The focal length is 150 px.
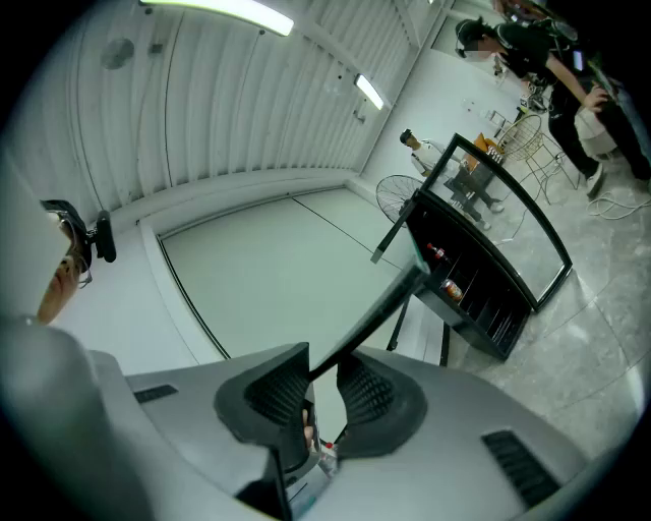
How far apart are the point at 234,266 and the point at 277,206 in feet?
3.40

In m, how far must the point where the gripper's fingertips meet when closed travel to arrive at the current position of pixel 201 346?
0.78

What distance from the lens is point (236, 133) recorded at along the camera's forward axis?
116.6 cm

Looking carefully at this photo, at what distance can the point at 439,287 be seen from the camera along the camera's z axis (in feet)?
2.11

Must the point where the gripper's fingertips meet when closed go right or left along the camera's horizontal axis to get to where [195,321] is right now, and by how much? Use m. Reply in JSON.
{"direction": "left", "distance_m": 0.768}

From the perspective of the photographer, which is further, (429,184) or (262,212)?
(262,212)

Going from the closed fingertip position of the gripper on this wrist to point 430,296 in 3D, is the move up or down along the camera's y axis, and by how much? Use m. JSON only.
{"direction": "down", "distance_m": 0.114}

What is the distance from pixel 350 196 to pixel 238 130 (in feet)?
7.11

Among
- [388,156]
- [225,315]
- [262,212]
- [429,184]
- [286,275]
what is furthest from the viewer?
[388,156]

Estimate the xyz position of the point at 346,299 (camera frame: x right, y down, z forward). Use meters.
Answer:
(0.164, 0.294, 1.208)

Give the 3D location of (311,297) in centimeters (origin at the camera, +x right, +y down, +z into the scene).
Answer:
(-10.4, 25.8, 112.4)

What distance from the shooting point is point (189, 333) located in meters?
0.54

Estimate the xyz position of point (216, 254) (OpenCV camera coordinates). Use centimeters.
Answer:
(-87.2, -6.5, 107.4)

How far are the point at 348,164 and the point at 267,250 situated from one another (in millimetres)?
3142

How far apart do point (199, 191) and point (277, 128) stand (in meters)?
1.17

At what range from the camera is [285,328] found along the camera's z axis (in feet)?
2.99

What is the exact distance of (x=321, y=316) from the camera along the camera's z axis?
41.02 inches

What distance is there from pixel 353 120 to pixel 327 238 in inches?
100.00

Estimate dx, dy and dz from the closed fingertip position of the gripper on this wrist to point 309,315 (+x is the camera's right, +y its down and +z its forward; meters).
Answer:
(-0.103, 0.310, 0.914)

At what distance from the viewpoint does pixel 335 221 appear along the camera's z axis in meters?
1.99

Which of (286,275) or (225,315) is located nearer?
(225,315)

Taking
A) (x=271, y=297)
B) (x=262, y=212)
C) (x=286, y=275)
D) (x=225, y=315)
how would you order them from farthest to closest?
(x=262, y=212), (x=286, y=275), (x=271, y=297), (x=225, y=315)

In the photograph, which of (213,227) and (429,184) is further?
(213,227)

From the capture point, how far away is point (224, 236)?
3.993 feet

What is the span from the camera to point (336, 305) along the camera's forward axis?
114.4 centimetres

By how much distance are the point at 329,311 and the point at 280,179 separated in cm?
176.2

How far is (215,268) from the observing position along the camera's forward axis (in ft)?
3.28
